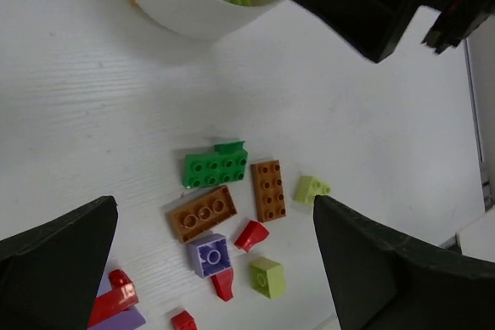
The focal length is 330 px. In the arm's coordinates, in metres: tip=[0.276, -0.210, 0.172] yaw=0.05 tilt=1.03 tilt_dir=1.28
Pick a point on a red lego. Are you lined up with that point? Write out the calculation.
Red lego: pixel (184, 325)
Going straight down, the gripper lands at: (129, 193)
Error right in the picture ≈ 0.047 m
Error up in the picture ≈ -0.120 m
Picture right, in the arm's axes = (cos(yaw), sin(yaw)) = (cos(0.05), sin(0.05)) = (0.999, 0.050)
Picture up, in the arm's axes = (-sin(yaw), cos(yaw)) = (-0.050, 0.999)
Move = error right * picture right + error up * picture up = 0.047 * (0.999, 0.050) + (-0.120) * (-0.050, 0.999) = (0.053, -0.118) m
Target = tip + move = (0.276, -0.210) + (0.053, -0.118) = (0.329, -0.328) m
Length of the move = sqrt(0.053^2 + (-0.118)^2) = 0.129 m
Lined up (within 0.02 m)? 0.129 >= 0.02, so no
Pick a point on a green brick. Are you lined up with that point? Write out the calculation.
Green brick: pixel (266, 271)
Going straight down, the gripper lands at: (129, 193)
Error right in the picture ≈ 0.129 m
Error up in the picture ≈ -0.080 m
Picture right, in the arm's axes = (cos(yaw), sin(yaw)) = (cos(0.05), sin(0.05)) = (0.999, 0.050)
Picture up, in the arm's axes = (-sin(yaw), cos(yaw)) = (-0.050, 0.999)
Move = error right * picture right + error up * picture up = 0.129 * (0.999, 0.050) + (-0.080) * (-0.050, 0.999) = (0.133, -0.073) m
Target = tip + move = (0.276, -0.210) + (0.133, -0.073) = (0.409, -0.283) m
Length of the move = sqrt(0.133^2 + (-0.073)^2) = 0.152 m
Lined up (within 0.02 m)? 0.152 >= 0.02, so no
